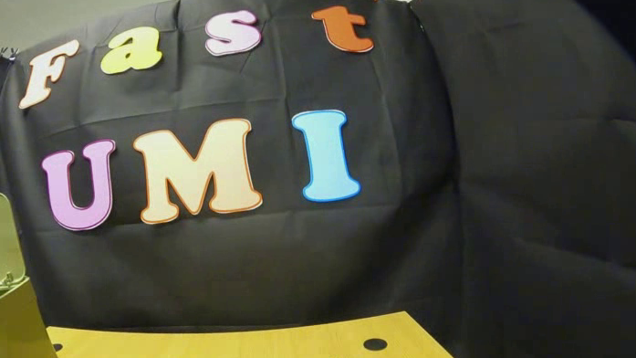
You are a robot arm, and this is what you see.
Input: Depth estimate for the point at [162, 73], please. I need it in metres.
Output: 0.895 metres or so.
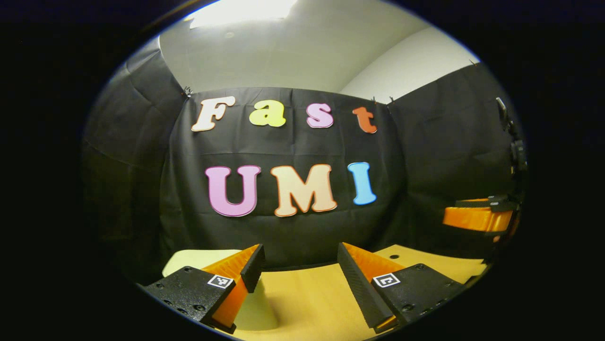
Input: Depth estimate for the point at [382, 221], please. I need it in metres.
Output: 0.792 metres or so.
